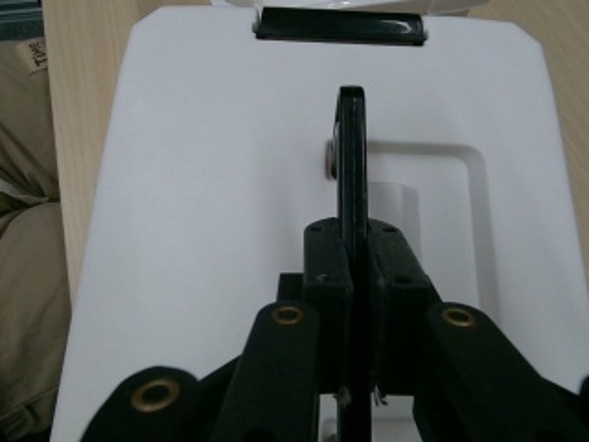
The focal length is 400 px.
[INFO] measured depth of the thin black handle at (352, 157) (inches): 4.3
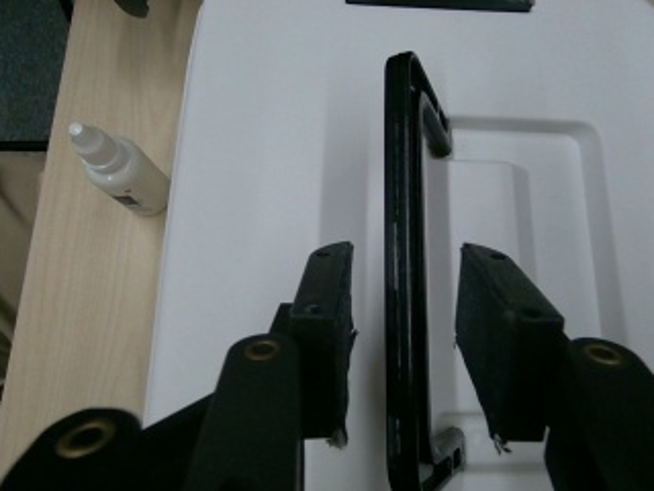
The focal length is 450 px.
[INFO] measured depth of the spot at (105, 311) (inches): 11.1
